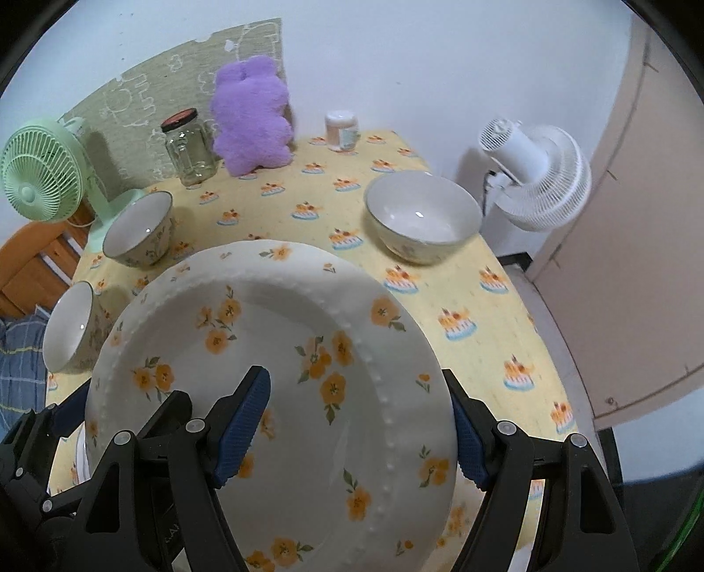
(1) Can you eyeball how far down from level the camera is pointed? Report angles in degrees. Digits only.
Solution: 56
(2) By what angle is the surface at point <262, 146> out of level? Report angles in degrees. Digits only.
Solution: 83
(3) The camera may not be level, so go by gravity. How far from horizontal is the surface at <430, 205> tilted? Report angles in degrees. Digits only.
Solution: 52
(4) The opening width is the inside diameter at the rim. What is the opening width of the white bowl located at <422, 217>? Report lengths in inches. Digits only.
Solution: 4.7
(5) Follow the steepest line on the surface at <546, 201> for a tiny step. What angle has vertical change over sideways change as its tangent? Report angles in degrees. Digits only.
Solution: 61
